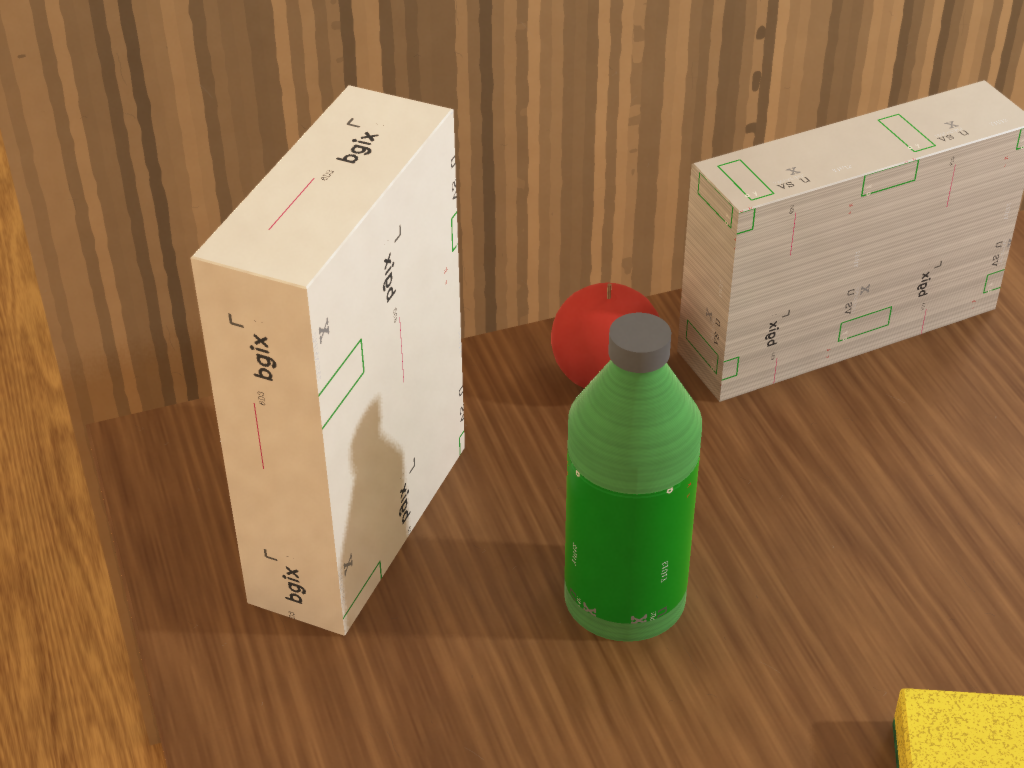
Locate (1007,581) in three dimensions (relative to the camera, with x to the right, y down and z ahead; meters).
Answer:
(0.278, 0.111, 0.961)

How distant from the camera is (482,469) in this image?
103.0cm

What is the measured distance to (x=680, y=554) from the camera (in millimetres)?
902

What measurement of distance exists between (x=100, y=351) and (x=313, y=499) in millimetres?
584

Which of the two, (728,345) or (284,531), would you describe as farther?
(728,345)

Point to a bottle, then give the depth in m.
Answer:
(631, 488), 0.852 m

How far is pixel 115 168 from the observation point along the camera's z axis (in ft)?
4.237

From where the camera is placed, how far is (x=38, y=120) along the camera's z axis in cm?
124.5

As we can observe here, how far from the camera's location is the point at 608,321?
3.405 ft

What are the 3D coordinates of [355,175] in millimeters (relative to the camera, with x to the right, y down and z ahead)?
(-76, -102, 837)

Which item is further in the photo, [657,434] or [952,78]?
[952,78]

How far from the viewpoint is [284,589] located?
0.929 metres

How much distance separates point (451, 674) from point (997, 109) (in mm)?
482

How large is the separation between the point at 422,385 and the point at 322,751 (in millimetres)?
205

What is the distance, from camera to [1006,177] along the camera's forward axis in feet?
3.476

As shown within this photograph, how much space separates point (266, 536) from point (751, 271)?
12.83 inches

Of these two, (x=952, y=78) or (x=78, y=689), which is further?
(x=78, y=689)

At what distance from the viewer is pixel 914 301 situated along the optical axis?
1096 millimetres
